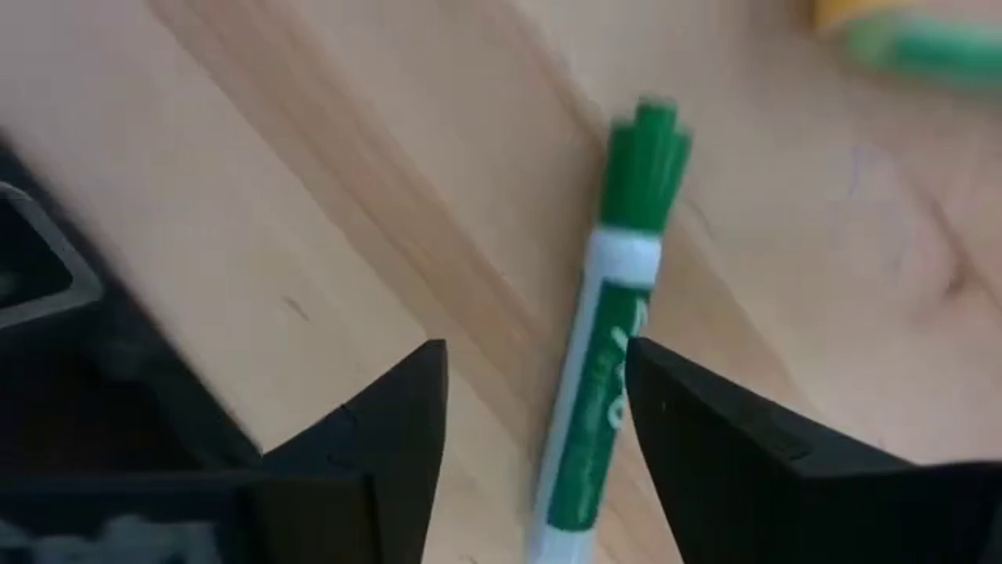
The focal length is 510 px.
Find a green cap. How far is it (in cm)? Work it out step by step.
Pixel: (648, 148)
Edge pixels: (636, 229), (657, 101)
Size in pixels = sqrt((657 - 636)^2 + (229 - 101)^2) = 130 px
Actual size: about 2.7 cm
Depth = focal length * actual size / size in pixels = 510 * 2.7 / 130 = 10.6 cm
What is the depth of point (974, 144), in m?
0.107
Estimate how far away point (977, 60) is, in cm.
10.0
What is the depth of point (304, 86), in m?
0.131
